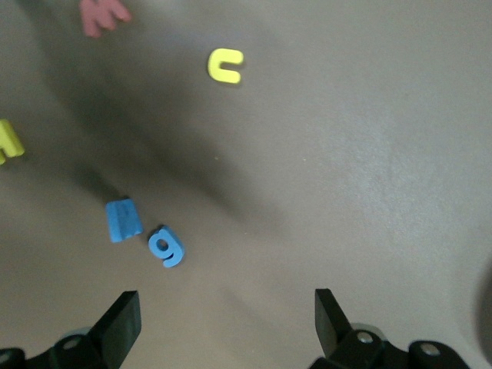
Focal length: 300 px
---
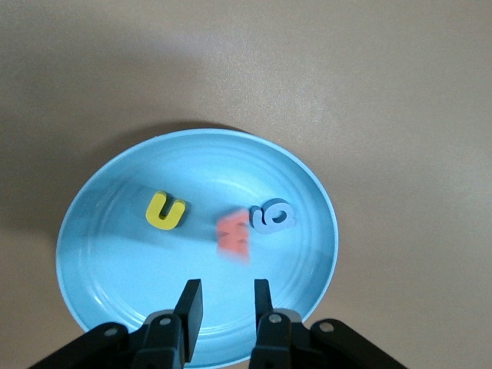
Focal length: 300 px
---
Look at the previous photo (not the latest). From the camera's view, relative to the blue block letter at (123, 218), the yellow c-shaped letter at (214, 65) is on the right.
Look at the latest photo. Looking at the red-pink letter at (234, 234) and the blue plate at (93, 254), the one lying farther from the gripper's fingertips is the blue plate.
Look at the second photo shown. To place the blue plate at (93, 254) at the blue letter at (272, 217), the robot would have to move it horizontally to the right in the image.
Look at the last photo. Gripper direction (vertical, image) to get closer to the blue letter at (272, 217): up.
